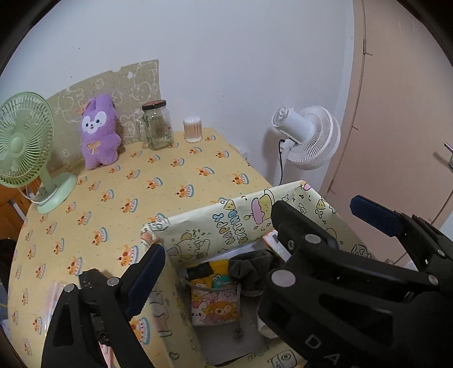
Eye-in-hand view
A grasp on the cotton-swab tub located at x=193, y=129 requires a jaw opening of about two inches.
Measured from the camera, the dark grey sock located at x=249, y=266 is six inches away.
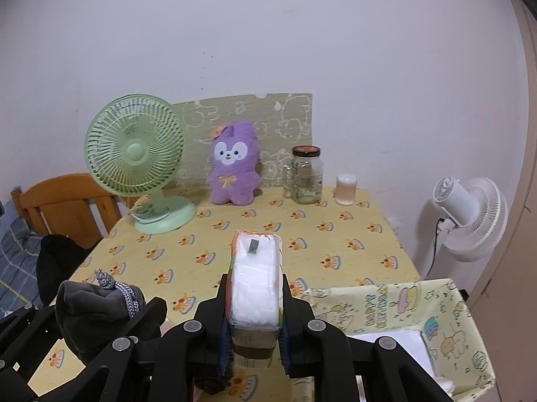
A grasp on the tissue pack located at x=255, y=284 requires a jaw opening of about one inch.
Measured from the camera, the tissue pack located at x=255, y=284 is four inches away.
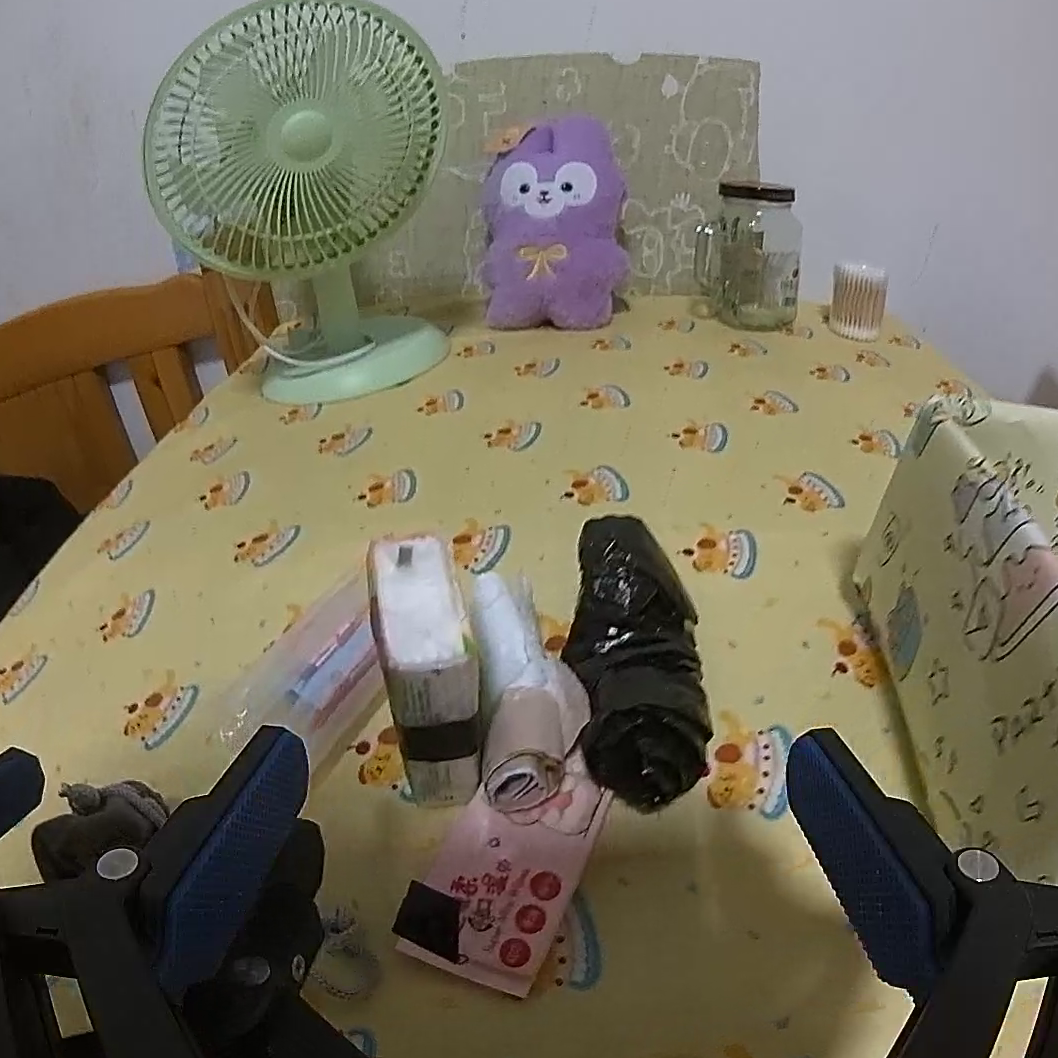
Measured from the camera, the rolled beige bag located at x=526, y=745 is six inches away.
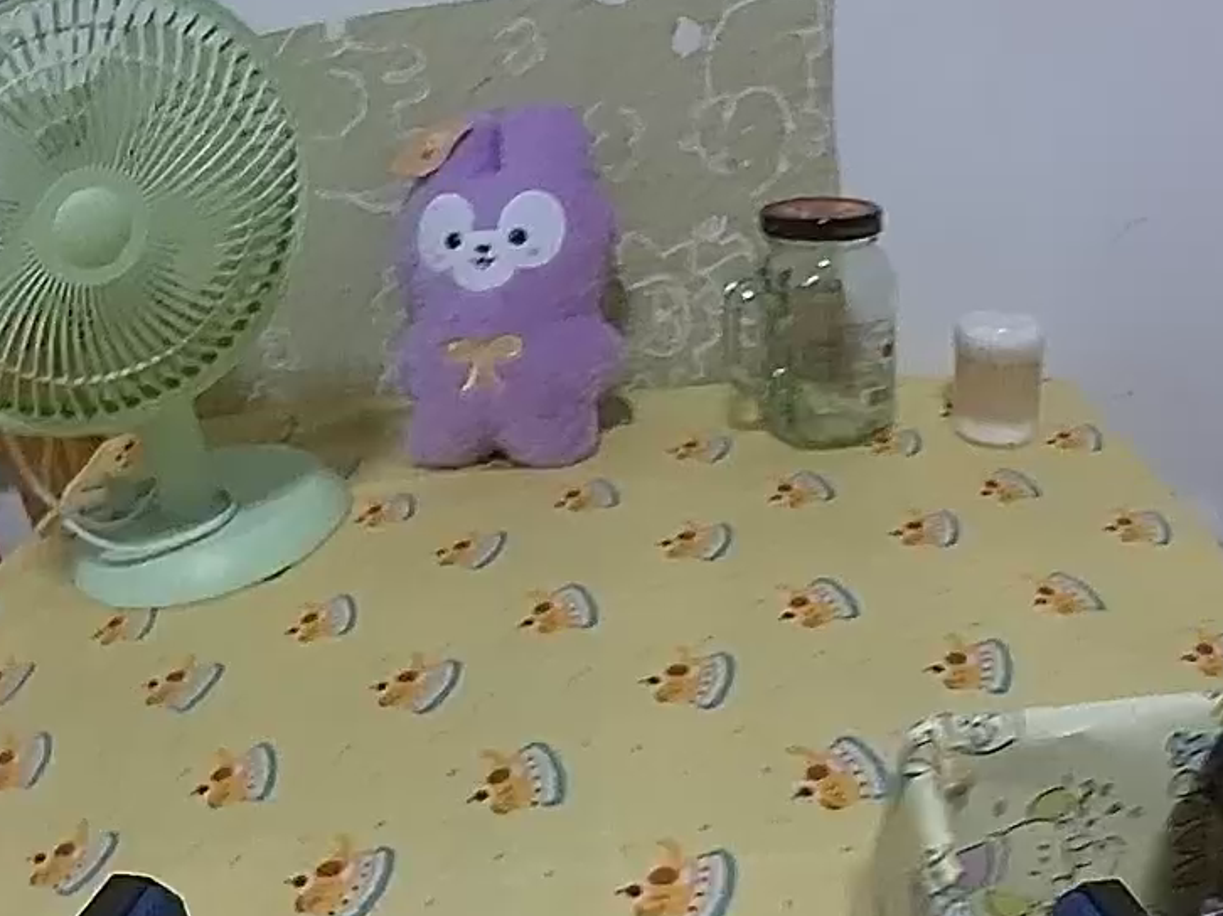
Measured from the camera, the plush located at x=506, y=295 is twenty-three inches away.
